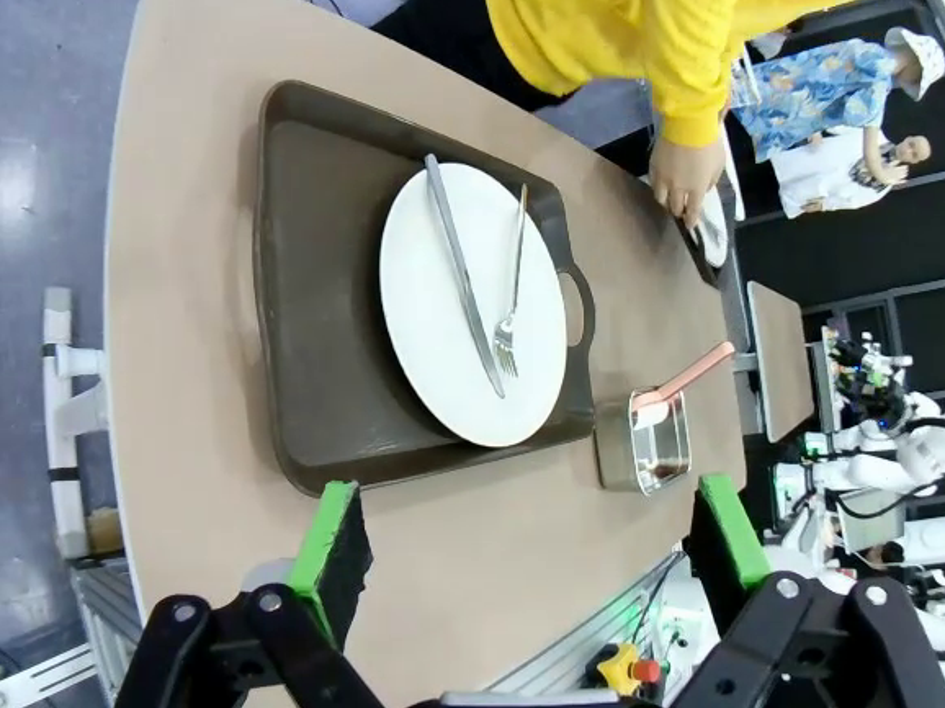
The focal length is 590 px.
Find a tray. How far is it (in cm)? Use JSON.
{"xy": [337, 157], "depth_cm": 43.6}
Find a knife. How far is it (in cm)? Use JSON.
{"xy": [435, 185], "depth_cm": 48.9}
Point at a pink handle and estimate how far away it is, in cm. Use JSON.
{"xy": [723, 352], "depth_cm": 68.4}
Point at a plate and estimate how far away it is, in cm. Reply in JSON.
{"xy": [429, 329], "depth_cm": 46.8}
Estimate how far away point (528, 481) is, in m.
0.57
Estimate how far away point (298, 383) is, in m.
0.38
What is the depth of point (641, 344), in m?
0.84
